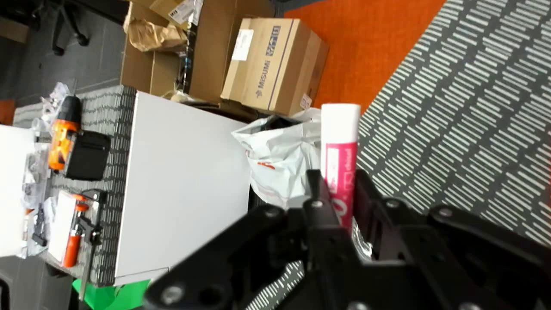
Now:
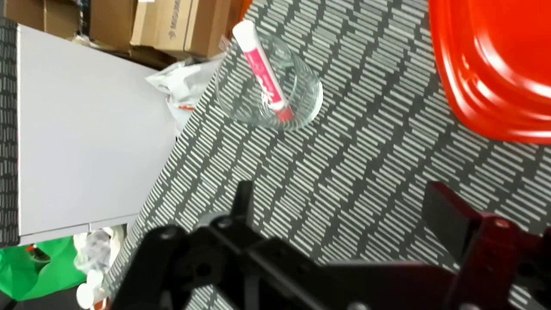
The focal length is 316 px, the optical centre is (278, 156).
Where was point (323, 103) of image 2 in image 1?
hidden
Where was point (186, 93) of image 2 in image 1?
[267, 153]
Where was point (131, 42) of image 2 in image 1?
[222, 96]
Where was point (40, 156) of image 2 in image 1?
[139, 205]
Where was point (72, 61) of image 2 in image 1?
[173, 120]
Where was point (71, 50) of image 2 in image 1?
[173, 110]
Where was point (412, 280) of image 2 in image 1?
on the gripper
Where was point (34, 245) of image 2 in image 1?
hidden
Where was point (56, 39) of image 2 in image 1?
[163, 102]
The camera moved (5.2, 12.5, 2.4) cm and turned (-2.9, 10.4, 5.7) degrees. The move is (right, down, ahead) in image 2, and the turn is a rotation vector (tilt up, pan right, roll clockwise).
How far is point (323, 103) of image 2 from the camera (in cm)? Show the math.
In image 1: hidden, so can't triangulate
Estimated depth ≈ 33.5 cm
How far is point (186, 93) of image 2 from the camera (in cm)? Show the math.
In image 1: (267, 153)
Lens distortion: small
With the camera's turn undone = (267, 153) rotated by (2.9, -10.4, -5.7) degrees = (208, 141)
Parallax in y = 141 − 93 = 48 px
Pixels from centre = 141 − 156 = -15 px
Depth = (focal length × move down − pixels from centre × move ahead) ÷ parallax = (316 × 12.5 − (-15) × 2.4) ÷ 48 = (3950 − (-36)) ÷ 48 = 3986 ÷ 48 = 83.0 cm
